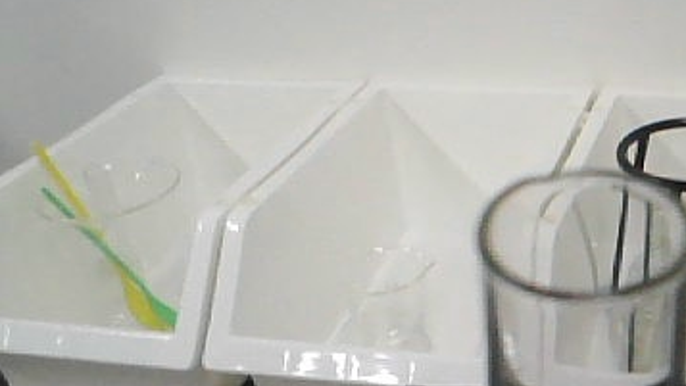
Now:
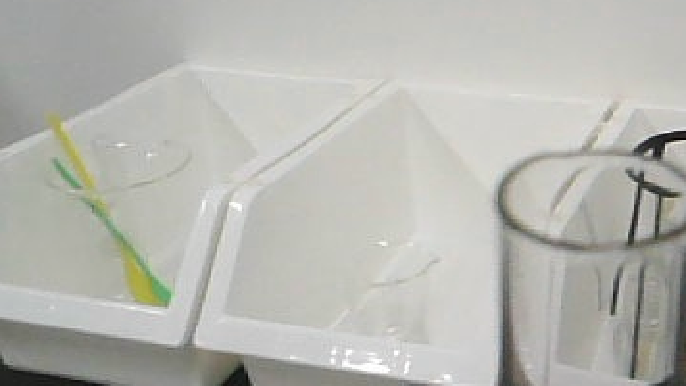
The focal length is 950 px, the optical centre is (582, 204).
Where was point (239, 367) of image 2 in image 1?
[248, 382]
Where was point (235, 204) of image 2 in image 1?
[231, 225]
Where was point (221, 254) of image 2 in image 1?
[222, 276]
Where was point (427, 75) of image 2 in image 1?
[408, 76]
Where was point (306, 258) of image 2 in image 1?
[304, 270]
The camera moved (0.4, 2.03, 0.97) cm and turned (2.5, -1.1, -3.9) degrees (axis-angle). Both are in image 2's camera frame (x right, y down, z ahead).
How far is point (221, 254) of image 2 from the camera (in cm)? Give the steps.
Same point in image 1: (222, 276)
Lens distortion: small
Corrected for the turn = (222, 276) rotated by (-2.5, 1.1, 3.9) degrees = (236, 293)
Parallax in y = 293 - 254 = 39 px
Pixels from centre = 293 - 204 = 89 px
Depth = (focal length * move down - pixels from centre * move ahead) / parallax = (950 * 2.03 - 89 * 0.97) / 39 = (1928.5 - 86.33) / 39 = 1842.17 / 39 = 47.2 cm
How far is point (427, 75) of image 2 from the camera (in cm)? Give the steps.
Same point in image 1: (408, 76)
Lens distortion: small
Corrected for the turn = (408, 76) rotated by (-2.5, 1.1, 3.9) degrees = (435, 107)
Parallax in y = 107 - 75 = 32 px
Pixels from centre = 107 - 204 = -97 px
Depth = (focal length * move down - pixels from centre * move ahead) / parallax = (950 * 2.03 - (-97) * 0.97) / 32 = (1928.5 - (-94.09)) / 32 = 2022.59 / 32 = 63.2 cm
